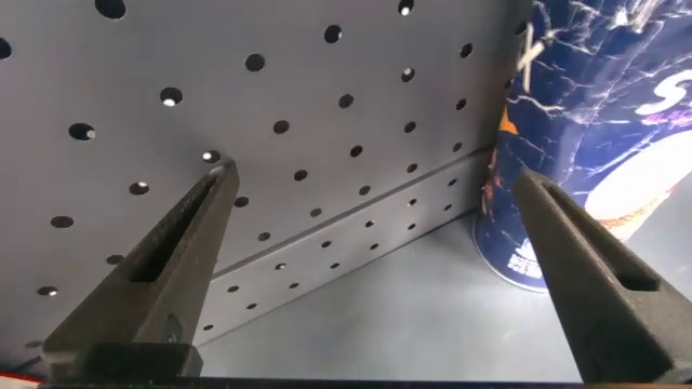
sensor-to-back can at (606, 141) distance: 5 inches
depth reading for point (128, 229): 5 inches
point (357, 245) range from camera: 8 inches
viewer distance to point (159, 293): 3 inches
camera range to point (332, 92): 5 inches
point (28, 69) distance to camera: 3 inches
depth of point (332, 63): 4 inches
